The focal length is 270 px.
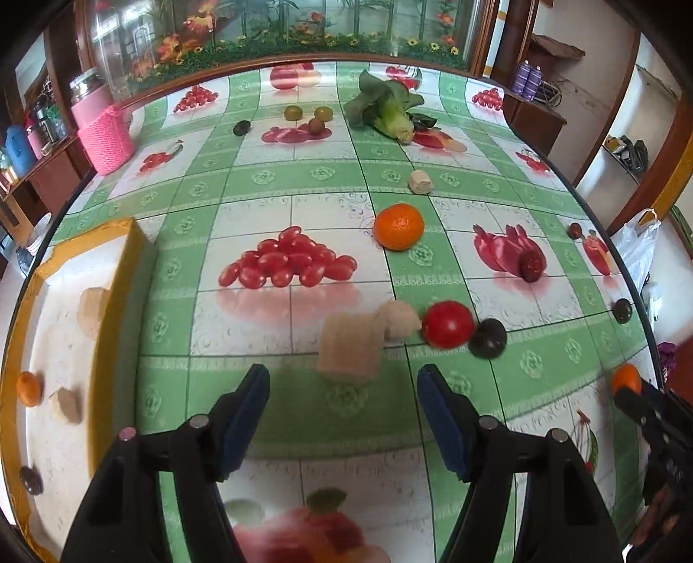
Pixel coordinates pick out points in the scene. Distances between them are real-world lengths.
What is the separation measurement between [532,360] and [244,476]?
0.661 feet

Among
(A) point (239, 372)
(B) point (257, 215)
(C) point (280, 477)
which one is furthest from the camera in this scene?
(B) point (257, 215)

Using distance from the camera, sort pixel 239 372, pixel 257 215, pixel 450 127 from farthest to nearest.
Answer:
pixel 450 127 > pixel 257 215 > pixel 239 372

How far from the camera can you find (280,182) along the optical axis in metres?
0.229

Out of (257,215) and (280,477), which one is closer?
(280,477)

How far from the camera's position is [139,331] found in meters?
0.146

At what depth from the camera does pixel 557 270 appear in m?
0.200

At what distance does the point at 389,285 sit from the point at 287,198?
11.8 centimetres

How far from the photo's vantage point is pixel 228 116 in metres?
0.327

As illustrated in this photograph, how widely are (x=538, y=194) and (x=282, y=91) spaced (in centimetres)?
43.7

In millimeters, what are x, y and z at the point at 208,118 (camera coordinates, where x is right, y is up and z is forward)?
(-224, 302, 329)

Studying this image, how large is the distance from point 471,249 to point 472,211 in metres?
0.054

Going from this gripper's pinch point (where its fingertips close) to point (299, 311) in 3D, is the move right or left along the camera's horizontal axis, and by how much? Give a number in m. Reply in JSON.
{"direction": "left", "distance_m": 0.026}

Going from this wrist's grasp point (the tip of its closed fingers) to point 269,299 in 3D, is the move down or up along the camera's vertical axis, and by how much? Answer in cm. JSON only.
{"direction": "up", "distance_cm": 3.4}

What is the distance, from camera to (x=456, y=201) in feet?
0.762

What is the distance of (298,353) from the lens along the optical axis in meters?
0.152

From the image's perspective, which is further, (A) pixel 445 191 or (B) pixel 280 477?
(A) pixel 445 191

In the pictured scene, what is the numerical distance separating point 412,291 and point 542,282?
5.30 inches

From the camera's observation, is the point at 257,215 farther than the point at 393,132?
No

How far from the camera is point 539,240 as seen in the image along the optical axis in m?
0.218

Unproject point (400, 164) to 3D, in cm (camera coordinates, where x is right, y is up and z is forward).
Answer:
(6.3, 14.5, 25.7)

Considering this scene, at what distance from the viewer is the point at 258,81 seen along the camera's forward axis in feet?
1.106

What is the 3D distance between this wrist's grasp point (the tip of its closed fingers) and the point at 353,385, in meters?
0.021

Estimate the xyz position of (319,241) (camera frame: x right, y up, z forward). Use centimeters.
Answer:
(-1.7, 4.2, 19.3)

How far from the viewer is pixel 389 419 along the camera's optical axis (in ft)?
0.443

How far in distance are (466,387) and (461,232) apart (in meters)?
0.132

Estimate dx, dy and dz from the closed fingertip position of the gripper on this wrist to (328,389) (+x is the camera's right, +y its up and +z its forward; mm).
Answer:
(-7, -16, 12)
